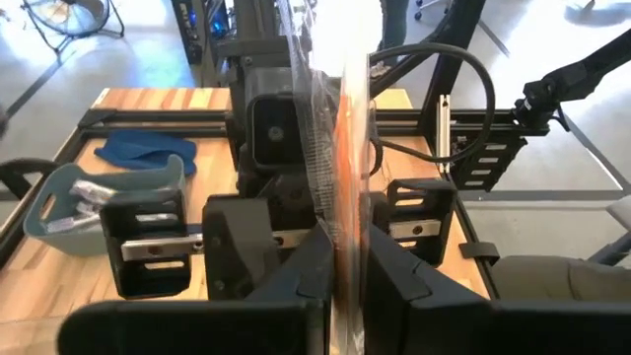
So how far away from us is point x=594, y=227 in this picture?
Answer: 1575mm
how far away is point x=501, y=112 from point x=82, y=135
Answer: 919mm
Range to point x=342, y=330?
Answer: 89mm
